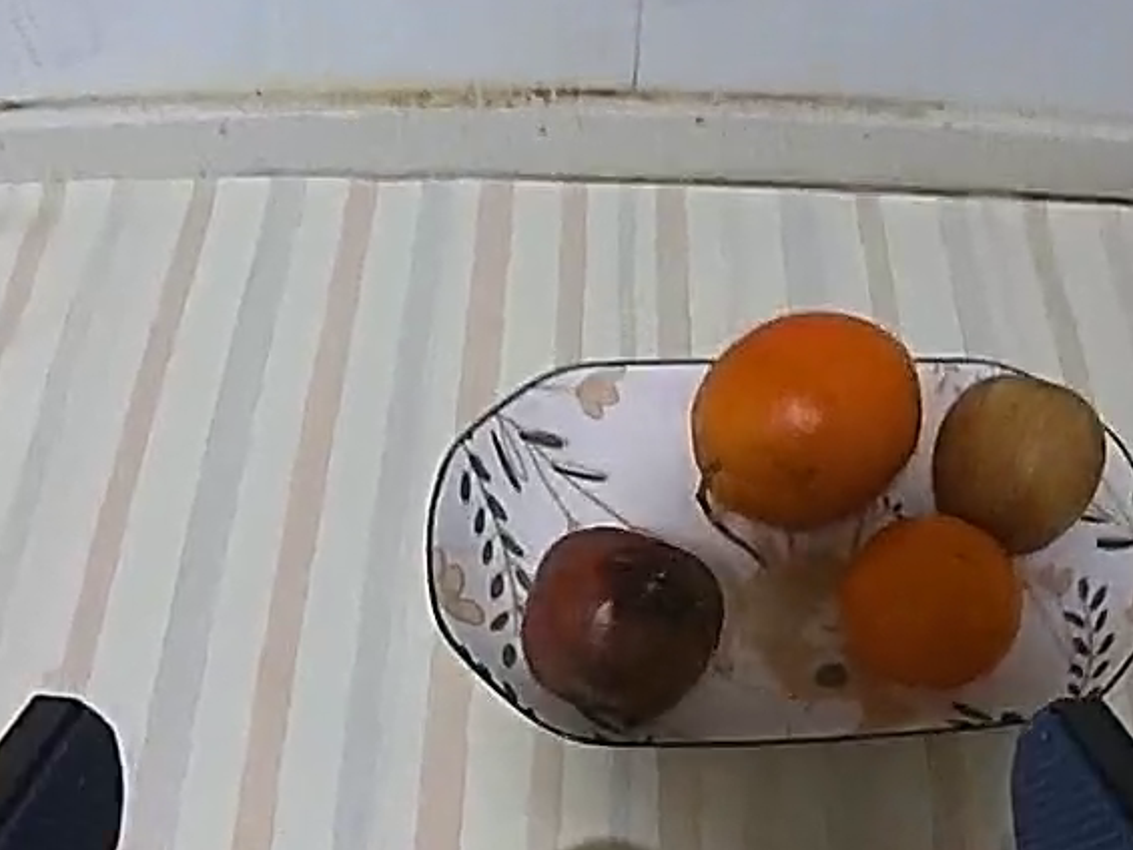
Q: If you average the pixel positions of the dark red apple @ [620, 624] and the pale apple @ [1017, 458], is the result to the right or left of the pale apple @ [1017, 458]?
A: left
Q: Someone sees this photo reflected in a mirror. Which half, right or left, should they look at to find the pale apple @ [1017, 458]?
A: left
